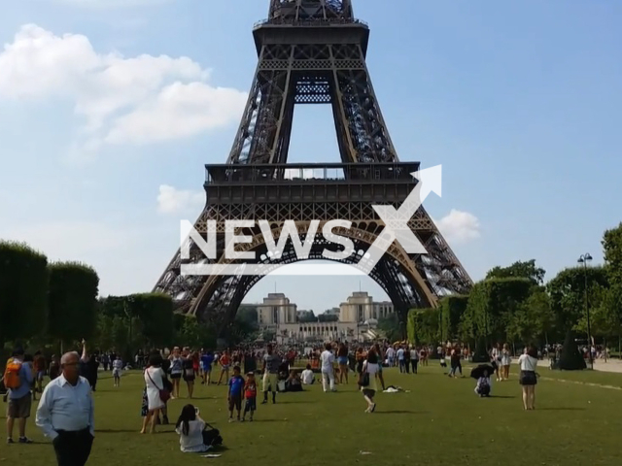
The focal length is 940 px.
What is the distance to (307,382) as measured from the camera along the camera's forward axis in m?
36.3

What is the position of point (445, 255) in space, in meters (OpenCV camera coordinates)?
(9.37, 1.59, 65.62)

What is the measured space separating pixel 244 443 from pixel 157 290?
5311cm

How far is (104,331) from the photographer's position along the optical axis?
234 feet

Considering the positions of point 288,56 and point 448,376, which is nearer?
point 448,376

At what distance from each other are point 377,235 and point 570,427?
4882 centimetres

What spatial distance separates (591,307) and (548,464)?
50917mm

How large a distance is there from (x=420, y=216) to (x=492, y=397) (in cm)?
4033

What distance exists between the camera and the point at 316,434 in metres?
16.8

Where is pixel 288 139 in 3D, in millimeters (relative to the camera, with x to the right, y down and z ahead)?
(-1868, -7673, 77125)

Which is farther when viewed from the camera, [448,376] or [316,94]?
[316,94]

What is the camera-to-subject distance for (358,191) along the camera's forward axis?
67.1m

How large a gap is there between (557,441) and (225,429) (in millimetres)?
6438

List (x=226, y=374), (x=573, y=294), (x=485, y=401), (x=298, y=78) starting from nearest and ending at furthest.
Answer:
(x=485, y=401) → (x=226, y=374) → (x=573, y=294) → (x=298, y=78)

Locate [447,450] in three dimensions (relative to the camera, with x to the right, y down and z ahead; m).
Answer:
(2.04, 3.26, 14.07)

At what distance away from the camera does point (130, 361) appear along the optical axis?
66375mm

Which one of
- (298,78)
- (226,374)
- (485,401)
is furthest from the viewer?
(298,78)

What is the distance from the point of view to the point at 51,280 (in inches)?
2026

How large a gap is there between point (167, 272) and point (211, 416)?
4651 centimetres

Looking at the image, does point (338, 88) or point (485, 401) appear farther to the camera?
point (338, 88)

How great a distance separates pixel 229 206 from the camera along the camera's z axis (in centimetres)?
6800

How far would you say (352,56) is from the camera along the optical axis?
236 ft

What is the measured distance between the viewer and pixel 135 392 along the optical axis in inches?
1296
